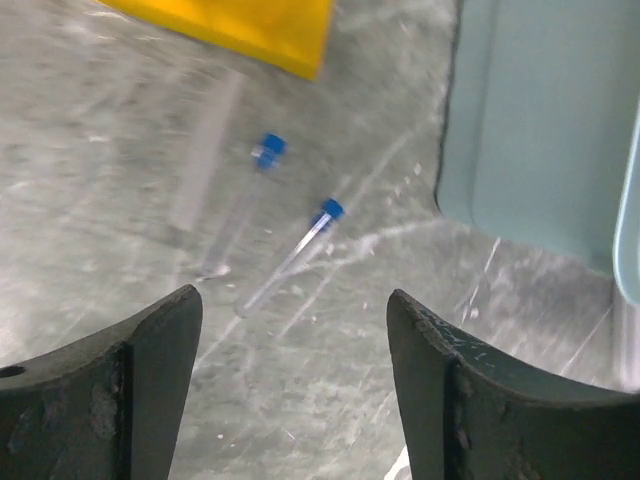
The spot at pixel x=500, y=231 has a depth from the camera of 246 mm.
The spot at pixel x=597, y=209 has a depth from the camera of 186 mm.
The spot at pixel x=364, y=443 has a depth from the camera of 310 mm.
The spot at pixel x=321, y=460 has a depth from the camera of 294 mm.
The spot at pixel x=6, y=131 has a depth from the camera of 184 mm.
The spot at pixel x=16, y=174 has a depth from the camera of 188 mm.
